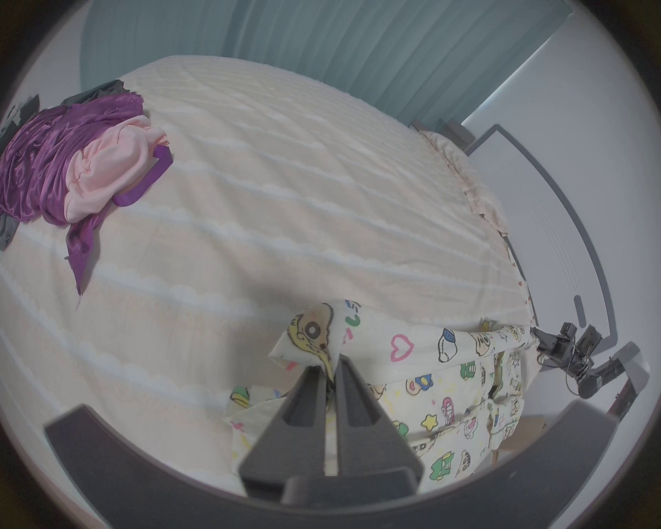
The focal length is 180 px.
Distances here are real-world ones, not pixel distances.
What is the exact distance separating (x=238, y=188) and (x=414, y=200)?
13.90 inches

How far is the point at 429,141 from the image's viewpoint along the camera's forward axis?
2.855 ft

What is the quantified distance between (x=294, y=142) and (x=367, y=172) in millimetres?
151

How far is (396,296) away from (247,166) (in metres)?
0.26

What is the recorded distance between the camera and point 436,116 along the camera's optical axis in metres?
1.06

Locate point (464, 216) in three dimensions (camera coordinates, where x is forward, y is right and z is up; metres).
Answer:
(0.507, 0.460, 0.165)

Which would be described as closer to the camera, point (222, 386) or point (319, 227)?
point (222, 386)

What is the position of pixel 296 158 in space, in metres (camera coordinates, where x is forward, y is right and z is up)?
(0.260, -0.053, 0.171)

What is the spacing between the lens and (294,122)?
314 mm

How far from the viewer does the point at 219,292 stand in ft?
0.46

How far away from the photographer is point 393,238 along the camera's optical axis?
27.0 cm

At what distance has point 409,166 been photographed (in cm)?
47.0

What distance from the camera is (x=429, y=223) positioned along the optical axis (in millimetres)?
352

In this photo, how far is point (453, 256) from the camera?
13.55 inches

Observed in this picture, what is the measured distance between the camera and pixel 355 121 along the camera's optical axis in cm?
48.1

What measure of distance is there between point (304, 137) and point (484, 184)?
0.87 metres

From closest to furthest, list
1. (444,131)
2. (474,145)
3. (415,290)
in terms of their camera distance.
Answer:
(415,290)
(474,145)
(444,131)

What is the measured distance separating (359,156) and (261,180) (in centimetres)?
24.5

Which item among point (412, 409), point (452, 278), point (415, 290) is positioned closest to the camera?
point (412, 409)

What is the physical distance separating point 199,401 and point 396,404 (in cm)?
18.8

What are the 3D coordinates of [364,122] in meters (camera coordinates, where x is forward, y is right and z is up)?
(0.522, 0.125, 0.500)

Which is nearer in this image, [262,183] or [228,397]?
[228,397]

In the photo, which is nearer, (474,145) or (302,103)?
(302,103)
